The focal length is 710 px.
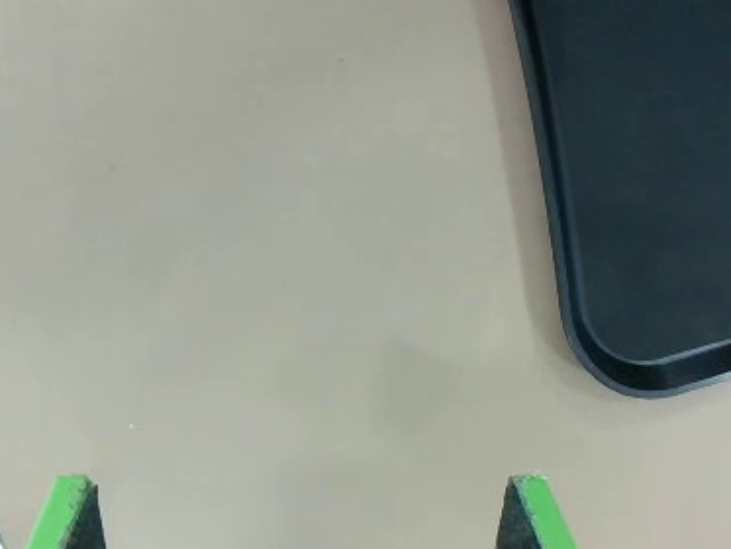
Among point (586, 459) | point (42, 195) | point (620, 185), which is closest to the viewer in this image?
point (42, 195)

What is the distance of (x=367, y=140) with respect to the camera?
12.64 inches

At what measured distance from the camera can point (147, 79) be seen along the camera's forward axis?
0.305m

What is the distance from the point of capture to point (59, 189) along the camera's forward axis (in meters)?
0.310

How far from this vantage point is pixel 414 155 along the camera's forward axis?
325 mm

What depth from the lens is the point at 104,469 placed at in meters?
0.340

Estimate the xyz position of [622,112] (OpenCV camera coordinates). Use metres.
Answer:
(0.126, -0.080, 0.327)

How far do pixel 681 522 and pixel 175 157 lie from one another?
0.352 m

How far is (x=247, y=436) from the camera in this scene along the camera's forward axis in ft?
1.128

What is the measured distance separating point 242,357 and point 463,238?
0.120m

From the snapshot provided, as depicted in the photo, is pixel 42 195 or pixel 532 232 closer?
pixel 42 195

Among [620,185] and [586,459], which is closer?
[620,185]

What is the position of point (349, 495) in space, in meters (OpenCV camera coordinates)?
(-0.007, 0.114, 0.356)

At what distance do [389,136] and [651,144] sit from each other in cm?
13.2

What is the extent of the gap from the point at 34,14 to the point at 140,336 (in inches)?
6.43

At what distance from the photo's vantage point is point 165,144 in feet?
1.022

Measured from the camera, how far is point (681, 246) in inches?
13.57

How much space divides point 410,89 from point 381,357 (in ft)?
0.420

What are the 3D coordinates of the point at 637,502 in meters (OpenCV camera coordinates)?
(0.161, 0.129, 0.379)

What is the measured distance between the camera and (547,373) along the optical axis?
355 millimetres

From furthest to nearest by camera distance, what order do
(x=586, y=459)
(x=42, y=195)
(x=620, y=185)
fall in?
(x=586, y=459) > (x=620, y=185) > (x=42, y=195)

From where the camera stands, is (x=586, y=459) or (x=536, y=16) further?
(x=586, y=459)

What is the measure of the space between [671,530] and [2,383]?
1.280 ft
